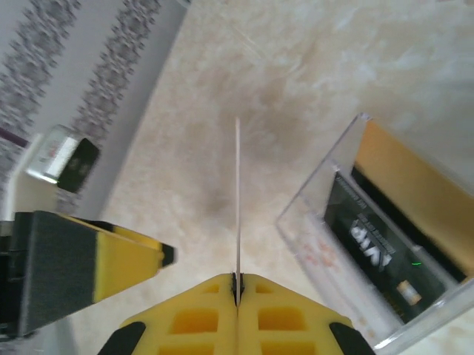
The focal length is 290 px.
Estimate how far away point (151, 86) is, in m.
0.67
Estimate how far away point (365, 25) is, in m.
0.27
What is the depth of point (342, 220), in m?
0.19
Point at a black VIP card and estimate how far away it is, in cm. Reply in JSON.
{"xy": [405, 282], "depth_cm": 15.2}
